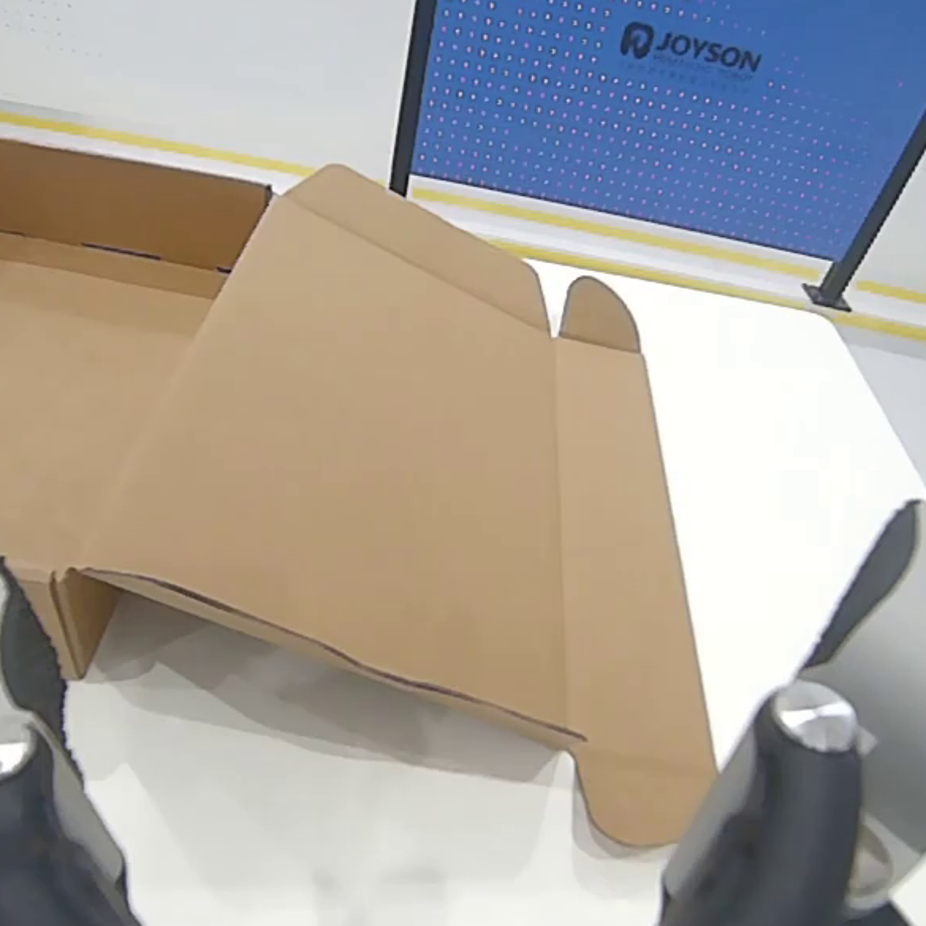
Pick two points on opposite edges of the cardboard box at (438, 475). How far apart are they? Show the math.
Actual span ≈ 26.9 cm
Edge pixels: (189, 350), (686, 600)
Span in pixels = √((686 − 189)² + (600 − 350)²) = 556 px
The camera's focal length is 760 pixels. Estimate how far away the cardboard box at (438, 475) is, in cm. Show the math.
Distance = focal length × actual span ÷ span in pixels = 760 × 26.9 ÷ 556 = 36.8 cm
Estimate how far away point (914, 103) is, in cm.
207.3
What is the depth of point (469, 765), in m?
0.30
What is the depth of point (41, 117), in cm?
237.0
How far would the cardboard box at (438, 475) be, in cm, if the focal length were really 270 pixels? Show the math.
Distance = focal length × actual span ÷ span in pixels = 270 × 26.9 ÷ 556 = 13.1 cm
